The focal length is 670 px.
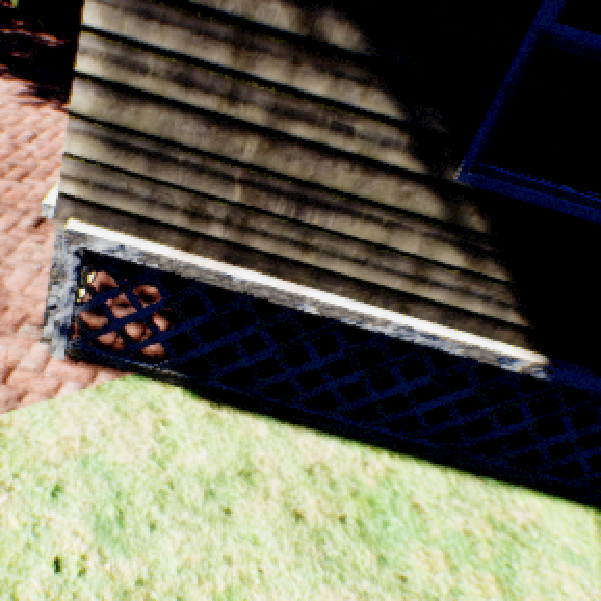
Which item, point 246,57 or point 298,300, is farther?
point 298,300

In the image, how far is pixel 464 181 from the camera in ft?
12.1

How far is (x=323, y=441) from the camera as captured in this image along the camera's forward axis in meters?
4.62

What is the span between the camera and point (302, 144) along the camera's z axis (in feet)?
11.7

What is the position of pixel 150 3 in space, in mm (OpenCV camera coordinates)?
(-741, -1460, 3189)

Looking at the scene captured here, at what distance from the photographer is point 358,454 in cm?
463

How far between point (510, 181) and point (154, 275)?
2121 millimetres

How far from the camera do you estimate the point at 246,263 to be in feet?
13.0

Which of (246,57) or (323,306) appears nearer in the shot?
(246,57)

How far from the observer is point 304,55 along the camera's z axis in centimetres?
334

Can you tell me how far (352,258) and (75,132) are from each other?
172cm

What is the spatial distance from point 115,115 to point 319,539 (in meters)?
2.66

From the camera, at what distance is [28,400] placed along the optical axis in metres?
3.96

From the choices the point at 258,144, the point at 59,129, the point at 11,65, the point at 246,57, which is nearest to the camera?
the point at 246,57

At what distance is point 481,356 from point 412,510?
1088mm

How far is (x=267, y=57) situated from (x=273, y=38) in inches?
3.7

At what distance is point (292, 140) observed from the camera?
3568 mm

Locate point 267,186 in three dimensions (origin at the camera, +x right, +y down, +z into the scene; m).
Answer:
(-0.20, -0.64, 3.71)

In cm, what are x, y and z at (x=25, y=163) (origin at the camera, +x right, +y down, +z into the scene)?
(-279, -140, 645)

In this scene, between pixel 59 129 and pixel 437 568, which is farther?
pixel 59 129

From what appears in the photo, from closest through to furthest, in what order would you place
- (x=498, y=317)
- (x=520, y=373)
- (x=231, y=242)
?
1. (x=231, y=242)
2. (x=498, y=317)
3. (x=520, y=373)

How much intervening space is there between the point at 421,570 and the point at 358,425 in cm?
106

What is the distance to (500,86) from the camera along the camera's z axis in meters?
3.43
